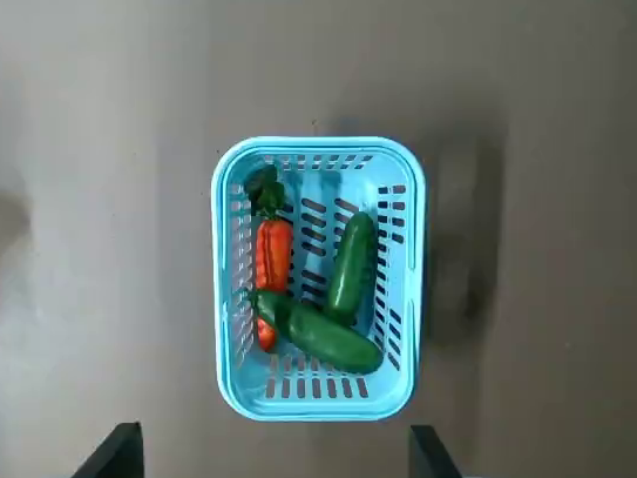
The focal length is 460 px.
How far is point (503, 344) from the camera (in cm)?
60.3
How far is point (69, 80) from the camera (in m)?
0.543
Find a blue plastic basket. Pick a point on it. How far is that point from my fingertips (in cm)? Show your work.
Where the fingertips would meet: at (279, 429), depth ≈ 15.6 cm
Blue plastic basket: at (332, 176), depth ≈ 56.6 cm
Ahead = object depth - fingertip depth = 56.6 - 15.6 = 41.0 cm
Right of the fingertips ≈ 4.4 cm
Down from the fingertips ≈ -17.0 cm
Distance = √(ahead² + right² + down²) = √(41.0² + 4.4² + (-17.0)²) = 44.6 cm
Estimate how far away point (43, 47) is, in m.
0.537
